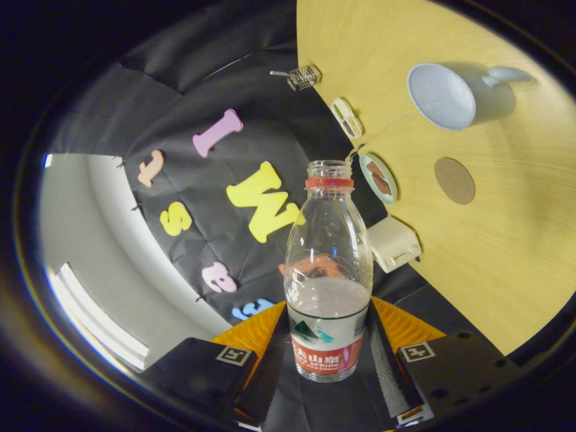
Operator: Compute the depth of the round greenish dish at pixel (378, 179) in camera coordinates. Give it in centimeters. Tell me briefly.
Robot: Close to 55.1 centimetres.
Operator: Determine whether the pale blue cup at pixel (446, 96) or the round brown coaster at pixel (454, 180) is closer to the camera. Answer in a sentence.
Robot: That would be the pale blue cup.
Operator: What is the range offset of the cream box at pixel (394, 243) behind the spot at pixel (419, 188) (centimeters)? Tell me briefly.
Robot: Looks like 18.5 centimetres.
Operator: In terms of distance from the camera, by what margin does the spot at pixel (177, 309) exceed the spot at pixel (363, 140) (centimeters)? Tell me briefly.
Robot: Approximately 70.5 centimetres.
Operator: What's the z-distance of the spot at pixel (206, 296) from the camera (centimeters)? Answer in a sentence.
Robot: Its depth is about 107.6 centimetres.
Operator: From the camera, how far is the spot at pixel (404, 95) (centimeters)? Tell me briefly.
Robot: 21.5 centimetres or so.
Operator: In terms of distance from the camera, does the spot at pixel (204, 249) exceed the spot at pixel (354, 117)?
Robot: Yes.
